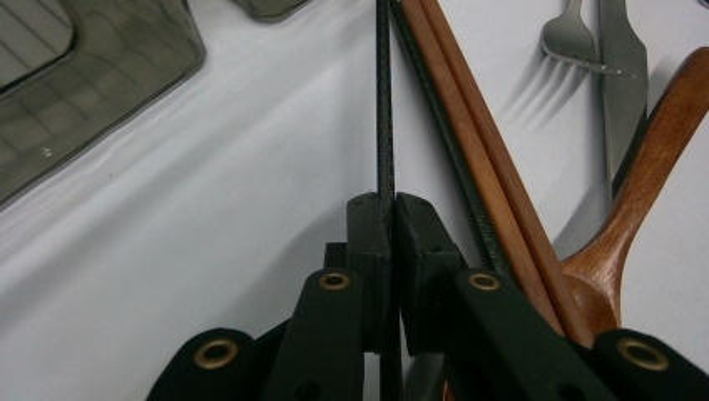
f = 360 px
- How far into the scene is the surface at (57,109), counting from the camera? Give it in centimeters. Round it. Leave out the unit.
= 10
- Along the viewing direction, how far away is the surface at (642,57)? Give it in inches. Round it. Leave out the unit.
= 6
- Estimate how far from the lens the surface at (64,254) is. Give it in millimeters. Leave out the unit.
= 111
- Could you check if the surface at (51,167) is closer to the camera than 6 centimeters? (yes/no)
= no
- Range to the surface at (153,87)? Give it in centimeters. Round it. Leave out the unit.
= 13
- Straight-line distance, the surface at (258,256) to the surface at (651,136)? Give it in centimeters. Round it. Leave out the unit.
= 15
